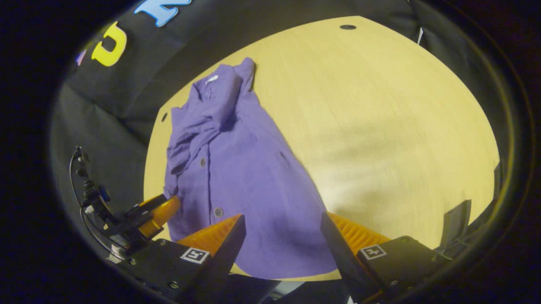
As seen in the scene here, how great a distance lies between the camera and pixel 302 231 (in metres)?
0.174

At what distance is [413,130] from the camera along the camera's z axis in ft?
0.495

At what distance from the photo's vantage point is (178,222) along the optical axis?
0.284 meters

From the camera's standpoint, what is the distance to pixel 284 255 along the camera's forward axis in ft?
0.557

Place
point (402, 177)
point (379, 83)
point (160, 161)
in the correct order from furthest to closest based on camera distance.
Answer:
point (160, 161) → point (379, 83) → point (402, 177)

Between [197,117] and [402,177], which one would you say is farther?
[197,117]

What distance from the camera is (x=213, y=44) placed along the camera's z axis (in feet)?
1.461

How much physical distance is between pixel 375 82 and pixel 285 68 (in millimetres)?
210

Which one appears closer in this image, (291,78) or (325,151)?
(325,151)

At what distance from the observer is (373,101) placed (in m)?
0.195

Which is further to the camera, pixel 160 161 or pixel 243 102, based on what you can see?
pixel 160 161

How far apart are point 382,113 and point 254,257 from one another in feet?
1.066

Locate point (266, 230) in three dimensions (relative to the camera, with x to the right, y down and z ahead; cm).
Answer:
(-0.7, 12.9, 19.8)

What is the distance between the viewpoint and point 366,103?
20.0cm

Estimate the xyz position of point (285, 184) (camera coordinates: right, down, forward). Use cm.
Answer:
(2.0, 5.1, 20.9)

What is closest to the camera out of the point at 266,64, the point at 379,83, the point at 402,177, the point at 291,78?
the point at 402,177

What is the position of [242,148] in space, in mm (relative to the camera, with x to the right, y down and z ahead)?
(-51, -7, 273)

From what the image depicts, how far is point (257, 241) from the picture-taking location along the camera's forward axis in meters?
0.198

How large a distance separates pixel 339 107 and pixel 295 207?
18.5 centimetres

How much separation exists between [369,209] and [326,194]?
0.209ft

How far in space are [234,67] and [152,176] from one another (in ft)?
1.835

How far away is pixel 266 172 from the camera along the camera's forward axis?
233 millimetres

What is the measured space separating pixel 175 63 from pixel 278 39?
1.542 feet
